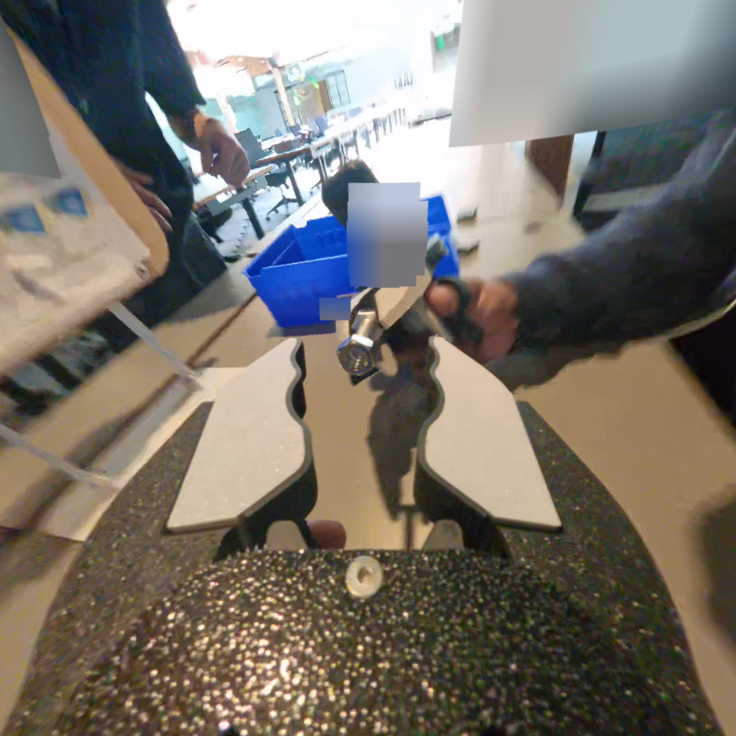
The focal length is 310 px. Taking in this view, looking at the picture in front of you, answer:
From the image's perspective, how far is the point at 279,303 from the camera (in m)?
0.453

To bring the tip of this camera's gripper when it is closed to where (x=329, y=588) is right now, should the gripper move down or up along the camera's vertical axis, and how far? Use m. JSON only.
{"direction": "down", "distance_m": 0.045}

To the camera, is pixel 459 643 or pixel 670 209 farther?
pixel 670 209

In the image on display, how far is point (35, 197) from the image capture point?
0.872ft

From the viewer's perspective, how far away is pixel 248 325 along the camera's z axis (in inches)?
20.78

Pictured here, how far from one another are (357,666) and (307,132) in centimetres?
497.1

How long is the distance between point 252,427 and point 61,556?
32.9 centimetres

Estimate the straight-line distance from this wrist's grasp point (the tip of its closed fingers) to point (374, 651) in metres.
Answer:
0.113

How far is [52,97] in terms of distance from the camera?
281 mm

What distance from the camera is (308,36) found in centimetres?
465.1

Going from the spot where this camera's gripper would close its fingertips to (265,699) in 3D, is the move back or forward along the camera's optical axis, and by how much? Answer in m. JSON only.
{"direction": "back", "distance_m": 0.105}

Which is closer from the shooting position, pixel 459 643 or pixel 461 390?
pixel 459 643

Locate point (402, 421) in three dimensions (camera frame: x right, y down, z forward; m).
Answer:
(0.034, 0.053, 0.305)

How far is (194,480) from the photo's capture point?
68mm

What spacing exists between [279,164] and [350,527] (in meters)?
4.540

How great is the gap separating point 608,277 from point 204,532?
1.222 feet

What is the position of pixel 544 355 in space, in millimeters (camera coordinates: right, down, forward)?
(190, -13, 333)

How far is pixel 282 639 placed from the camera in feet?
0.139

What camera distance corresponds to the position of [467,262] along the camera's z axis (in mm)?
536

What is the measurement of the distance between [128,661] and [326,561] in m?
0.027

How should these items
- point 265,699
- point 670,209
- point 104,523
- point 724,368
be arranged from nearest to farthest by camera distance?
point 265,699 → point 104,523 → point 724,368 → point 670,209

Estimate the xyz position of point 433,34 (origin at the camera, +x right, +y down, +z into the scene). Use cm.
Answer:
(96.6, -490.2, 453.6)

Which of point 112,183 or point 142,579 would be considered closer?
point 142,579

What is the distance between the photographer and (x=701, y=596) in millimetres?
172

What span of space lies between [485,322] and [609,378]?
0.147 m

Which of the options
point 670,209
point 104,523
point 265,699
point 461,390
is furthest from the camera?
point 670,209

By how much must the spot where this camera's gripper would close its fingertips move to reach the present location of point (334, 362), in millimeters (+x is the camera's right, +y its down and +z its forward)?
(-43, 4, 257)
